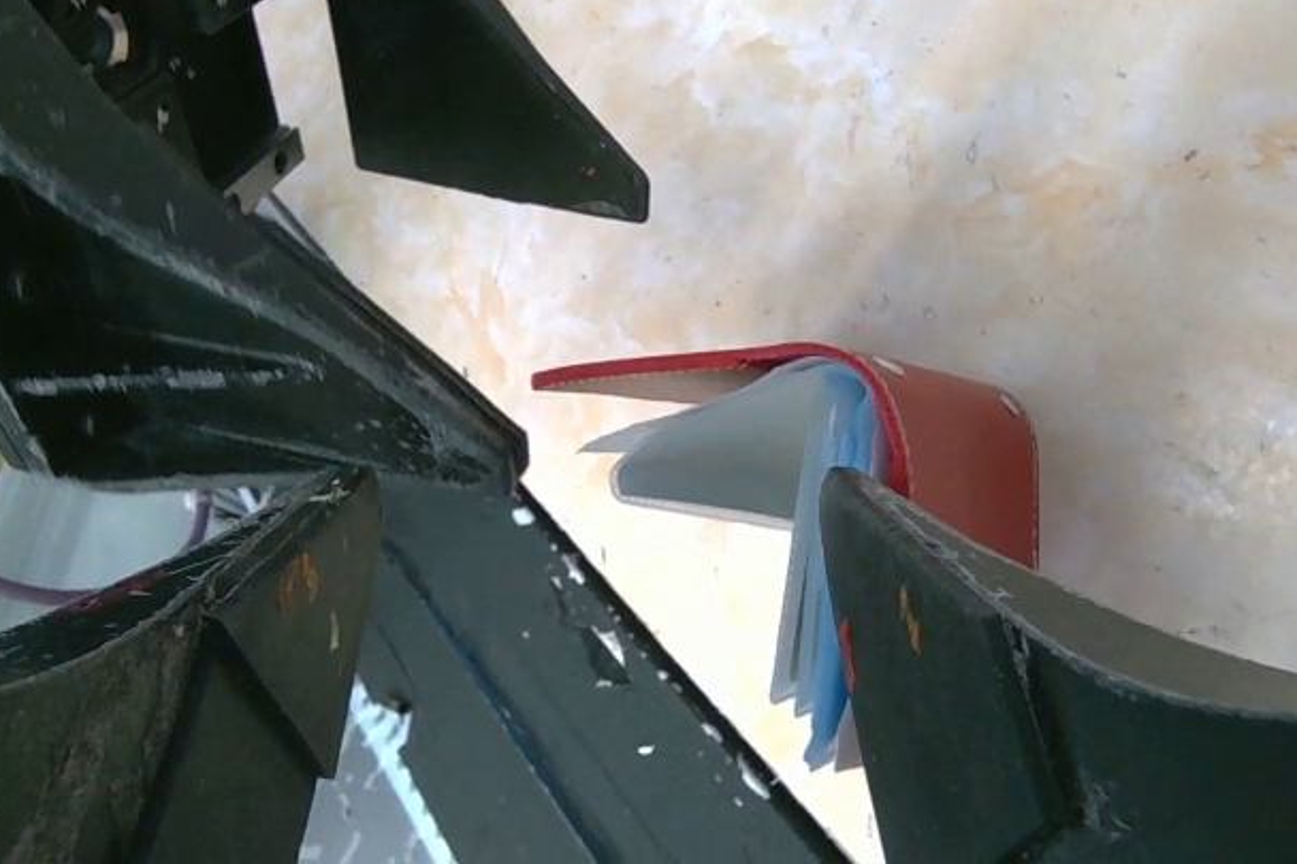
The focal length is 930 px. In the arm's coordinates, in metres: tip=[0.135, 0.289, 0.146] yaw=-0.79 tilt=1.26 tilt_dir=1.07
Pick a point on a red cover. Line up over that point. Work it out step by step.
Red cover: at (952, 421)
Where the gripper would land: (767, 514)
Gap right in the picture ≈ 0.035 m
Gap up in the picture ≈ 0.016 m
Picture right, in the arm's axes = (cos(yaw), sin(yaw)) = (cos(-0.79), sin(-0.79)) = (0.704, -0.710)
Picture up, in the arm's axes = (-sin(yaw), cos(yaw)) = (0.710, 0.704)
Move = gap right * picture right + gap up * picture up = 0.035 * (0.704, -0.710) + 0.016 * (0.710, 0.704) = (0.036, -0.014) m
New position = tip + move = (0.135, 0.289) + (0.036, -0.014) = (0.171, 0.275) m
Distance to move = sqrt(0.036^2 + (-0.014)^2) = 0.039 m
Lined up before moving (within 0.02 m)? 0.039 >= 0.02, so no
